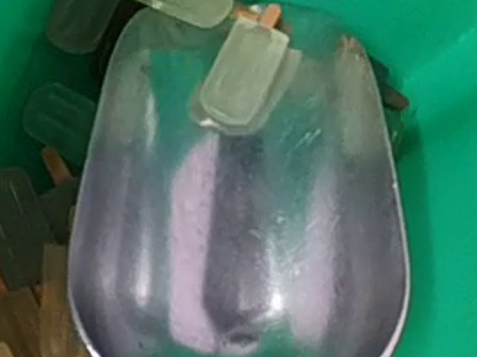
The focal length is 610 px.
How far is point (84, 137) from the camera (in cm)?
13.9
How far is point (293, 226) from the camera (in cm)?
11.3
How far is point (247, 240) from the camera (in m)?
0.11
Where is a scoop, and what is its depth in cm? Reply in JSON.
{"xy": [238, 274], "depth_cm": 10.8}
